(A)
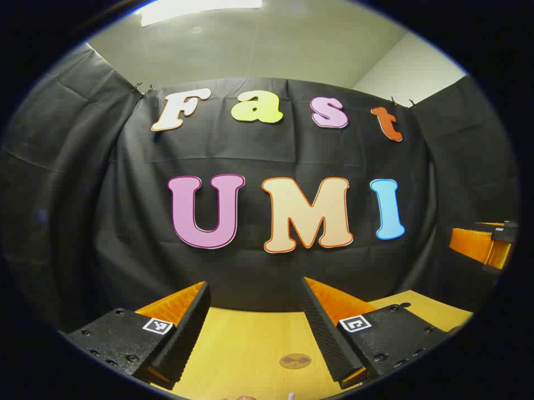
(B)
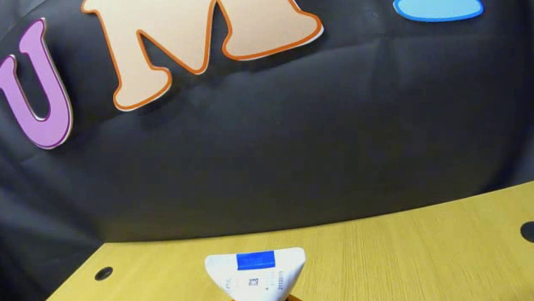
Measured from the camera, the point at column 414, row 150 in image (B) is 39 centimetres away.
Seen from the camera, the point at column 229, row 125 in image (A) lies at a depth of 72 centimetres.
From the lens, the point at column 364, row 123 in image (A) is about 74 centimetres away.
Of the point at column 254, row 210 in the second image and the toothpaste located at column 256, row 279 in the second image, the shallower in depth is the toothpaste located at column 256, row 279 in the second image.
